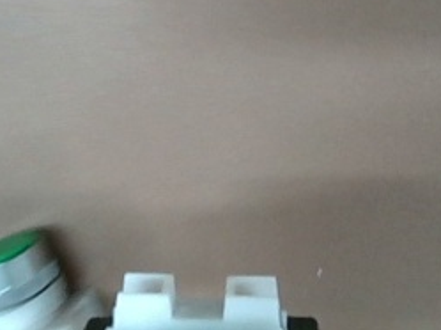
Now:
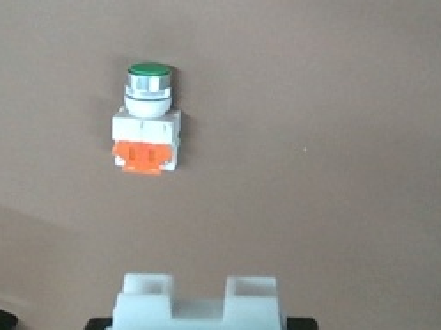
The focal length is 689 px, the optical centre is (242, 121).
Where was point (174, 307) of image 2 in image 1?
moved
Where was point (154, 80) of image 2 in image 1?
[10, 267]
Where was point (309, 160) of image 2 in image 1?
[335, 286]
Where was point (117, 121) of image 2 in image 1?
out of view
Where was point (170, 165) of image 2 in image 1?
out of view
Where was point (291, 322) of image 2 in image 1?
on the gripper
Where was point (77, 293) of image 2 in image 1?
out of view
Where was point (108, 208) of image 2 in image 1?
out of view
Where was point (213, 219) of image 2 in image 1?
out of view
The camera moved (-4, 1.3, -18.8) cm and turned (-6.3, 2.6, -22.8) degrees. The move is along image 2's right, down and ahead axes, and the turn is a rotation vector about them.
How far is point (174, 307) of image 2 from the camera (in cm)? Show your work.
In image 1: it moved, so can't triangulate
Depth ≈ 14.6 cm
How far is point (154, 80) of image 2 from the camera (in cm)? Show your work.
In image 1: (10, 267)
Lens distortion: small
Corrected for the turn = (10, 267) rotated by (6.3, -2.6, 22.8) degrees = (-46, 86)
Disparity in x = -46 − 154 = -200 px
Pixels from centre = -46 − 242 = -288 px
Depth = (focal length × move right − pixels from centre × move ahead) ÷ disparity = (689 × (-4) − (-288) × (-18.8)) ÷ (-200) = (-2756 − 5414.4) ÷ (-200) = -8170.4 ÷ (-200) = 40.9 cm
